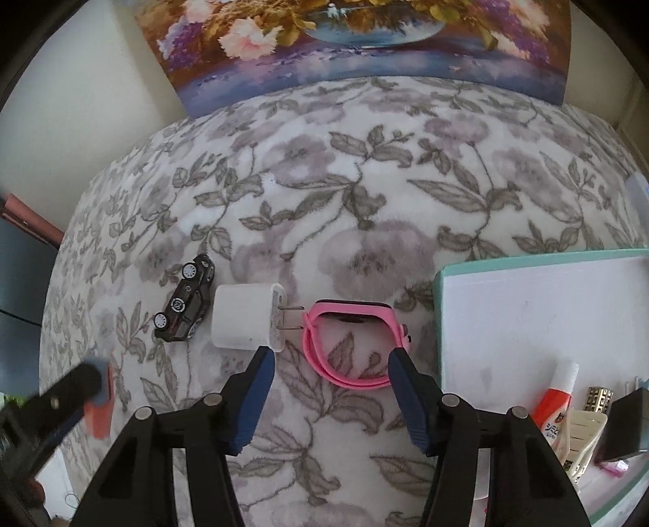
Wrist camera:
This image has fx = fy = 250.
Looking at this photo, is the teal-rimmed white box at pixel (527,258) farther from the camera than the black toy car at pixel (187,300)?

no

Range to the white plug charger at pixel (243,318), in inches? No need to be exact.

5 inches

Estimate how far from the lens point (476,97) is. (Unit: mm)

188 millimeters

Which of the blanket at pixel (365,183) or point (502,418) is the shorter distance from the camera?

point (502,418)

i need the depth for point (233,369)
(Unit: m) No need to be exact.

0.16 meters

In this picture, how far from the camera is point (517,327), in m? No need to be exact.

0.12 meters

